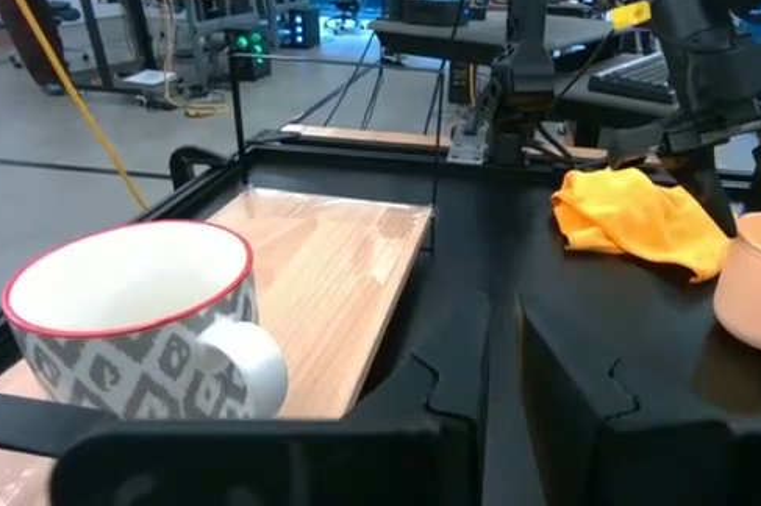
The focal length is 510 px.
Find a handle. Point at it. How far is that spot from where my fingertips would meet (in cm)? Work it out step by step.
Where the fingertips would meet: at (502, 318), depth ≈ 11.0 cm
Handle: at (238, 342), depth ≈ 17.8 cm
Forward = object depth - fingertip depth = 17.8 - 11.0 = 6.8 cm
Right of the fingertips ≈ -8.7 cm
Down from the fingertips ≈ 2.1 cm
Total distance = √(forward² + right² + down²) = √(6.8² + (-8.7)² + 2.1²) = 11.2 cm
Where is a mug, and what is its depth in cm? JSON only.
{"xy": [130, 305], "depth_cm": 20.1}
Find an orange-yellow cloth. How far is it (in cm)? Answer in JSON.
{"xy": [624, 216], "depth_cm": 52.5}
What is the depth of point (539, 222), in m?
0.57
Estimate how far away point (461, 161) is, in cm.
68.6
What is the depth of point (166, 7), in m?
3.53
